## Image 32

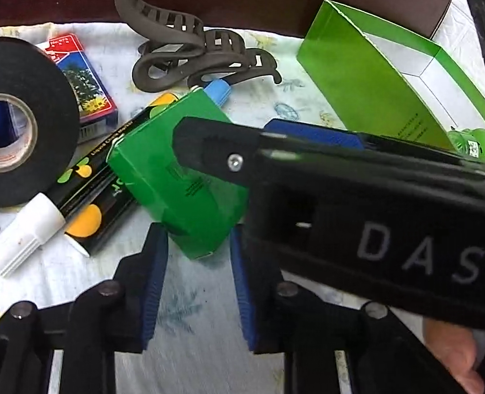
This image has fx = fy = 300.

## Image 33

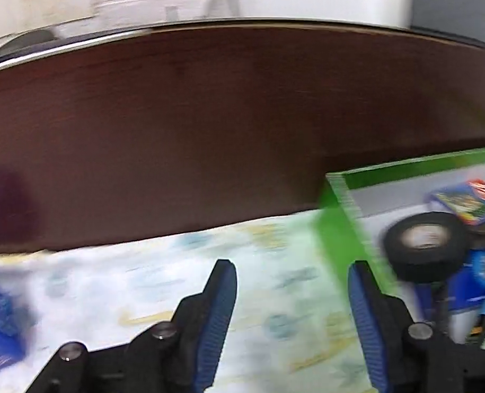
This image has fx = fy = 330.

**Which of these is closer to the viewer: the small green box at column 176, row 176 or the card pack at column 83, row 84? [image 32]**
the small green box

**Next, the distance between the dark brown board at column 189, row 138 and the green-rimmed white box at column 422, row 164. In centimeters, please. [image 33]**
Just about 20.7cm.

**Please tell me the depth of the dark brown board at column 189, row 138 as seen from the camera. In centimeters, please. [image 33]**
19.2cm, roughly.

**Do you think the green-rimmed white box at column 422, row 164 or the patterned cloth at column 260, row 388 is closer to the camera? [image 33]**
The patterned cloth is nearer the lens.

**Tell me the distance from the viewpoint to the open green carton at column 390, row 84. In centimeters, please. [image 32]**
About 17.4cm from the camera.

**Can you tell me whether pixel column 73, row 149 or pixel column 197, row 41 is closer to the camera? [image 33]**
Pixel column 197, row 41 is in front.

